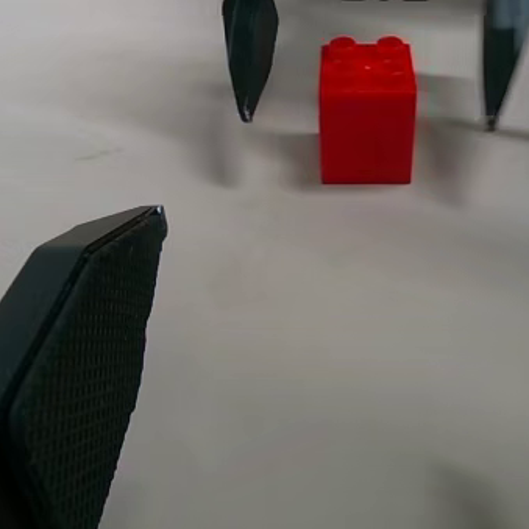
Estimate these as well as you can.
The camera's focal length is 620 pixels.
Q: Give me the width of the red cube at (367, 111), please.
A: 30 mm.
Q: What's the camera depth reading for the red cube at (367, 111)?
A: 193 mm.
Q: What's the real length of the red cube at (367, 111), longest dimension?
A: 47 mm.
